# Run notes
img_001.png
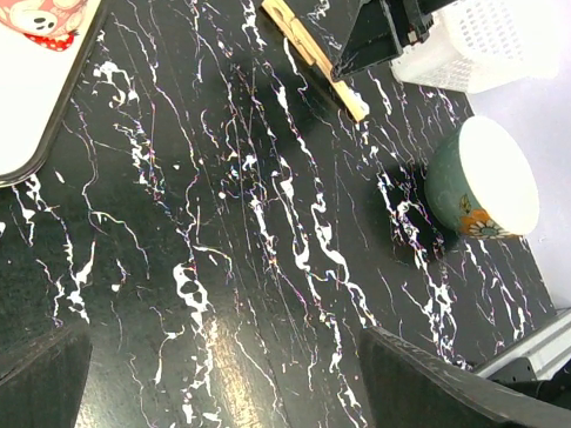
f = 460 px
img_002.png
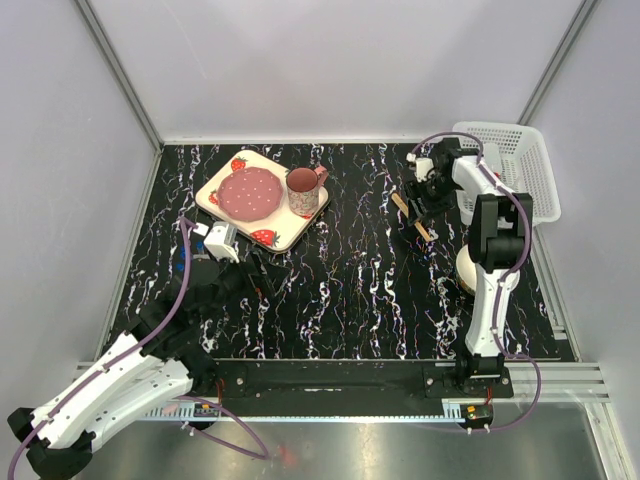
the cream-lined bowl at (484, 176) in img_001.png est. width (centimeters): 15
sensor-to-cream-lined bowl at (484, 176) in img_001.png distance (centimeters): 53
